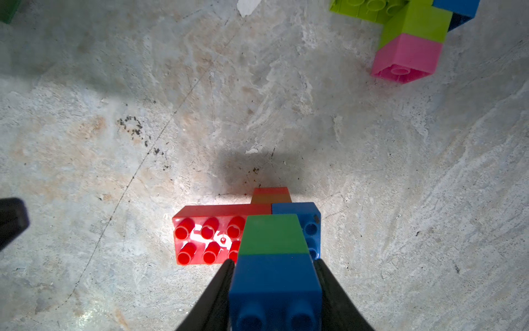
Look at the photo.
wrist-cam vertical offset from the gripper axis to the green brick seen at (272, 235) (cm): 1.8 up
